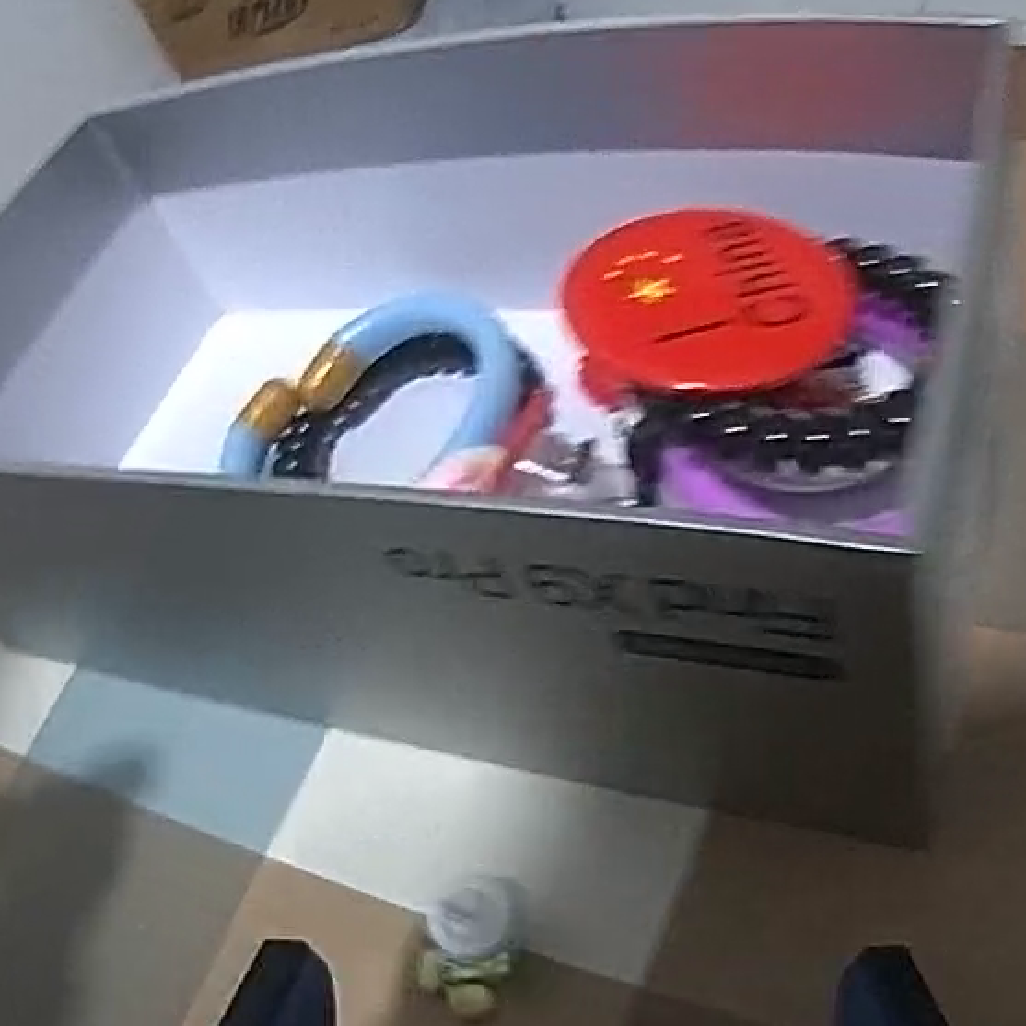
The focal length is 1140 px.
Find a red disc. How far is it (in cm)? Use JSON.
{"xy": [687, 295], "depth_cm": 15.2}
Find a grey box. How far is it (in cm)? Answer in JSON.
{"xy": [759, 669], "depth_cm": 11.4}
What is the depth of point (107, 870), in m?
0.175
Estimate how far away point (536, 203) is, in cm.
18.9
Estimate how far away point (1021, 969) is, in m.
0.128
